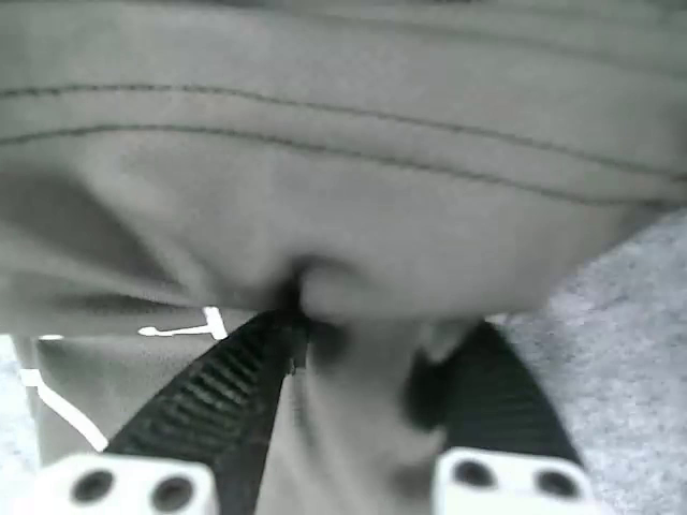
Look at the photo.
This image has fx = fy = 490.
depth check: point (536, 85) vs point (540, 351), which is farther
That would be point (540, 351).
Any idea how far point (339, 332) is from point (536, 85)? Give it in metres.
It's about 0.069 meters.
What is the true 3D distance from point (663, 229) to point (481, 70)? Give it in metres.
Roughly 0.054 meters in a straight line.
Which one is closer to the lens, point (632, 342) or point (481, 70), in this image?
Point (481, 70) sits closer.
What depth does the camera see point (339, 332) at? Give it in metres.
0.121 meters from the camera.
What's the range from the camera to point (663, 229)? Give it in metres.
About 0.105 meters from the camera.
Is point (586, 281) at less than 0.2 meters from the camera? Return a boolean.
True
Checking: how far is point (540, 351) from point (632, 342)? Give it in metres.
Best guess: 0.022 meters.
